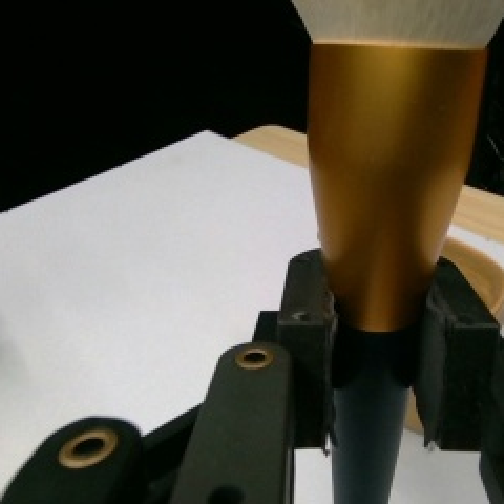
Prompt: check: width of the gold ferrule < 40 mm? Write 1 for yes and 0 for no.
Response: 1

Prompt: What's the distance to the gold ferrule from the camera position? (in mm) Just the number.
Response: 60

